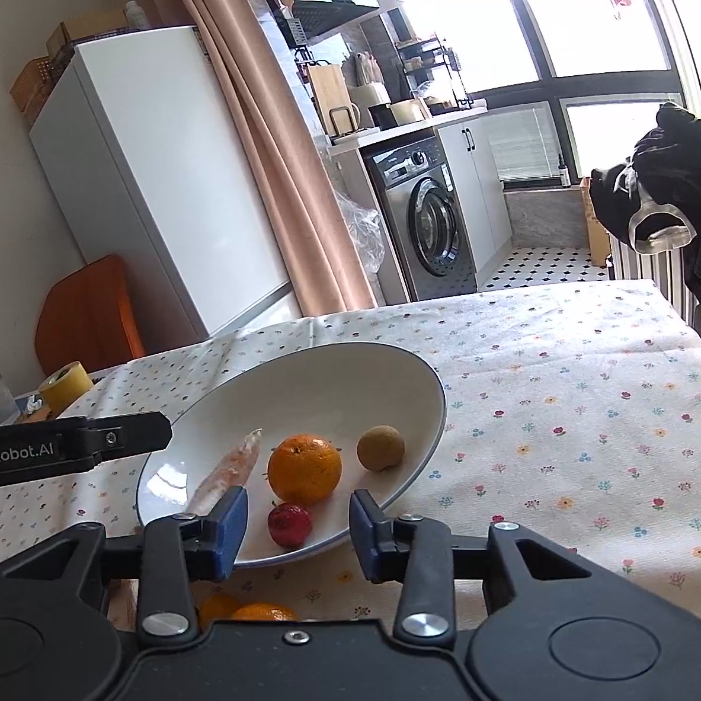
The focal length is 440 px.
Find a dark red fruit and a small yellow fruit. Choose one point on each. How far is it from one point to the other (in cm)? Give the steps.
Dark red fruit: pixel (288, 522), depth ≈ 22.1 cm
Small yellow fruit: pixel (380, 450), depth ≈ 24.8 cm
Offset in the image plane ≈ 6.2 cm
Depth offset = 24.8 - 22.1 = 2.7 cm
Straight-line distance = √(offset in the image plane² + depth offset²) = √(6.2² + 2.7²) = 6.8 cm
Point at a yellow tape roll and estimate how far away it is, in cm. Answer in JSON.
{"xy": [64, 386], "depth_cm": 57.6}
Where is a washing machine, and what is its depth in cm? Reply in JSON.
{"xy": [409, 178], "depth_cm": 160.1}
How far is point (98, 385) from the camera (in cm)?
59.7
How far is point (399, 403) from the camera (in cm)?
28.6
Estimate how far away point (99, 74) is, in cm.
78.1
